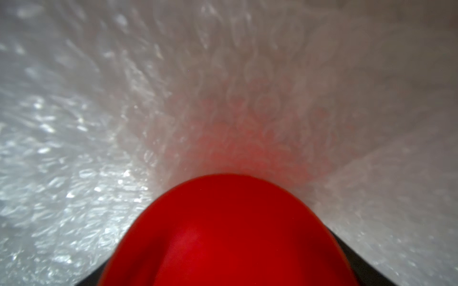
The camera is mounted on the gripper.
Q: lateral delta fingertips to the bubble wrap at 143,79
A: 37 millimeters left, roughly.
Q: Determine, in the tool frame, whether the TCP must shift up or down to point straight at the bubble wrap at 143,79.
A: Move up.
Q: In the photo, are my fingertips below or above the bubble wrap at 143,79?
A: The fingertips appear below the bubble wrap at 143,79 in the photo.
